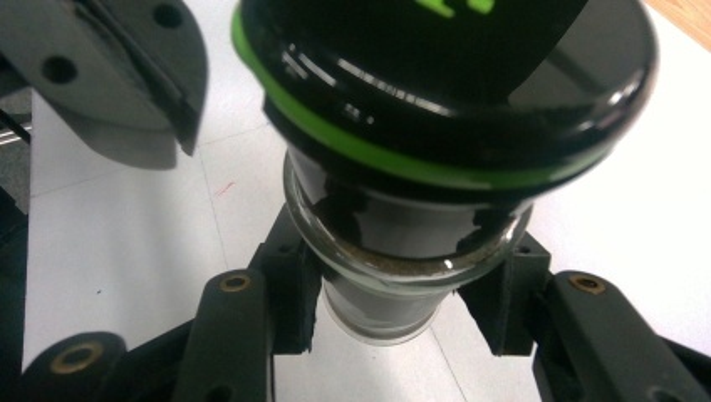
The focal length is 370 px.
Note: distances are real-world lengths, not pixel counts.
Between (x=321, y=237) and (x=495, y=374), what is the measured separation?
15.2 centimetres

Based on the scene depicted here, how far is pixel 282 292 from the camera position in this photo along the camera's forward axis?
0.077 m

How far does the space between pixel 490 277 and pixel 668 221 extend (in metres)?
0.203

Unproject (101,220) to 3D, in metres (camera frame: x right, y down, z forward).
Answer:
(-0.153, 0.012, 0.219)

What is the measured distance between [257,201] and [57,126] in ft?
0.523

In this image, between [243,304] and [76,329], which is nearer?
[243,304]

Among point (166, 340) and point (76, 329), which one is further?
point (76, 329)

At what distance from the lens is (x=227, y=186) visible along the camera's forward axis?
22.9cm

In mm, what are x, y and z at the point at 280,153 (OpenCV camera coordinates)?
(-49, -31, 241)

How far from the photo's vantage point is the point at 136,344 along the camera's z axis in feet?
0.611

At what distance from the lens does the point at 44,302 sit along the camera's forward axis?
0.196 m

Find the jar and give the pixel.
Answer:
(403, 243)

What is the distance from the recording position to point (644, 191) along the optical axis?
223 mm

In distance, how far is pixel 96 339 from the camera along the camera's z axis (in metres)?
0.059

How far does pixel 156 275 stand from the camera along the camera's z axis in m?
0.203

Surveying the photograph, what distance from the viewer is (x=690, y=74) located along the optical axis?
26.8 centimetres

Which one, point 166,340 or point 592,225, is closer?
point 166,340
